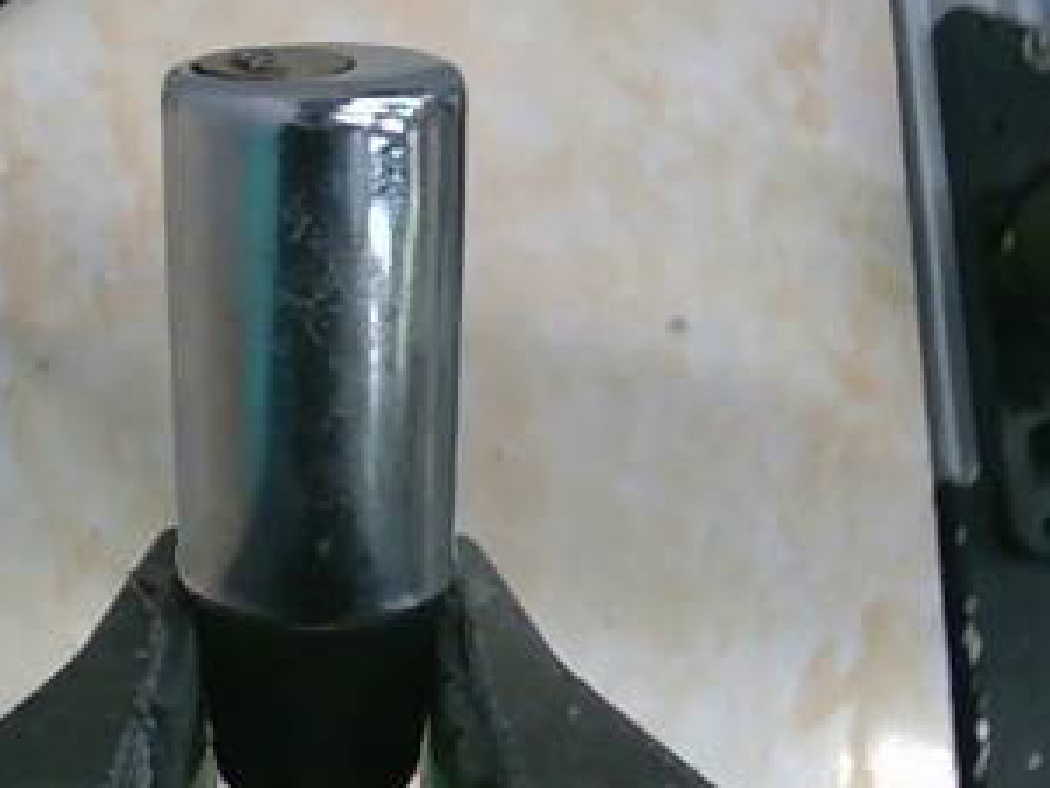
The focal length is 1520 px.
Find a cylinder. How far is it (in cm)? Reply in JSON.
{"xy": [316, 131], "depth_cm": 9.6}
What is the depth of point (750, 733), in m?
0.387
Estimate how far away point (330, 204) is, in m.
0.098
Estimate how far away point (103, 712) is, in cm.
9.8
